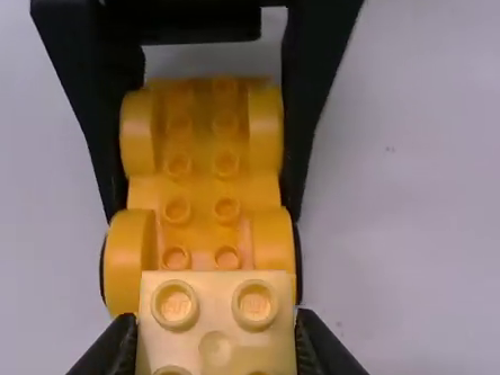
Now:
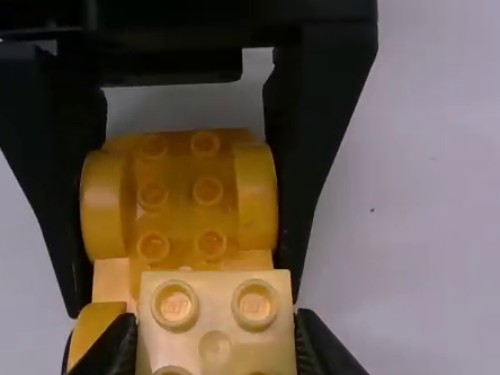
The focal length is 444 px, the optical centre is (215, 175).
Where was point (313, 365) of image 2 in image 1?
on the gripper
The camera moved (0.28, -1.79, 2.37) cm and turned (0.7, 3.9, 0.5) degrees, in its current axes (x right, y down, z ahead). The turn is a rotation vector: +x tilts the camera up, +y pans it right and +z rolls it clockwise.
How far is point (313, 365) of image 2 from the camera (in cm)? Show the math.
Match in image 1: it moves with the camera, so can't triangulate
Estimated depth: about 7.7 cm
